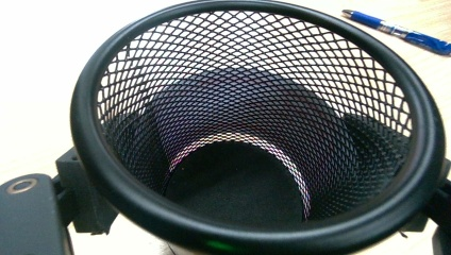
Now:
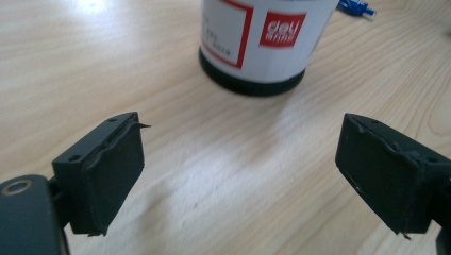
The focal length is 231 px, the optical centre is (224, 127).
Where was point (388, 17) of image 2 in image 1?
out of view
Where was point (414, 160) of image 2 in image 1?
on the gripper
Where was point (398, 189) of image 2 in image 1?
on the gripper
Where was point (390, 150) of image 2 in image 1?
on the gripper
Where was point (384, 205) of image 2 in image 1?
on the gripper
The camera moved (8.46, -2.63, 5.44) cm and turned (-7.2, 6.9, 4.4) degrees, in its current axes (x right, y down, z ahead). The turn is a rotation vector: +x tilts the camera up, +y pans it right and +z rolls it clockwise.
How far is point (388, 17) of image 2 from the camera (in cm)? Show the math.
Same point in image 1: out of view, so can't triangulate
Estimated depth: about 23.5 cm
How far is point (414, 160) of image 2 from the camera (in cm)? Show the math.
Same point in image 1: it moves with the camera, so can't triangulate
Estimated depth: about 6.3 cm
